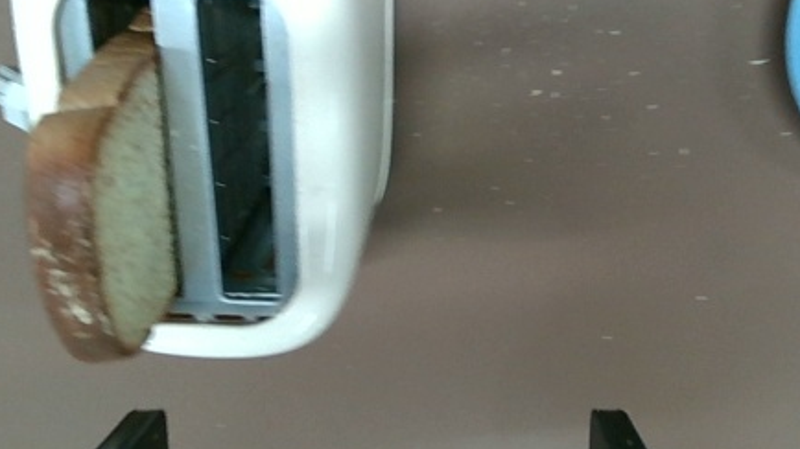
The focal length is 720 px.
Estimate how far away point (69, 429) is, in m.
0.534
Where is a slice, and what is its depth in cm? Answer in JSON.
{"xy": [98, 188], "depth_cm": 22.3}
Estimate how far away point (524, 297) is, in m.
0.484
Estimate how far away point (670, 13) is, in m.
0.417
